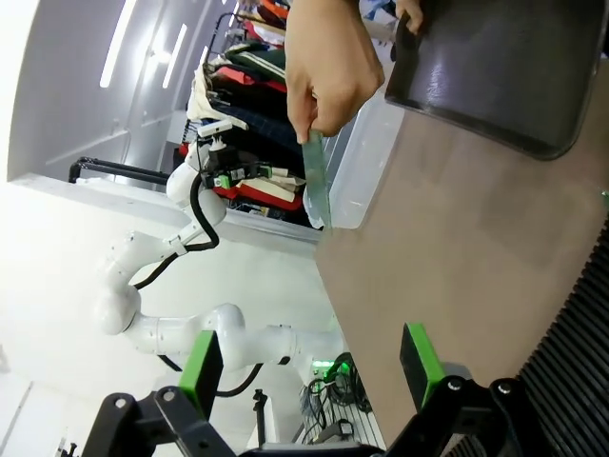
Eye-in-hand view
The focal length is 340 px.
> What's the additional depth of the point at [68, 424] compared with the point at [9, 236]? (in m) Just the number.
0.36
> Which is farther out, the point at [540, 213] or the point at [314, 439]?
point at [314, 439]
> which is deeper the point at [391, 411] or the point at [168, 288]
point at [168, 288]
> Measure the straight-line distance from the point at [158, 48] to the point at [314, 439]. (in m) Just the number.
4.46
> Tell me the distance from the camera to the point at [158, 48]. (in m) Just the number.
3.61
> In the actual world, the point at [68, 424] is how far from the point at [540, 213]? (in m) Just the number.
3.22
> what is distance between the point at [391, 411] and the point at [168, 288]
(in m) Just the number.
1.84
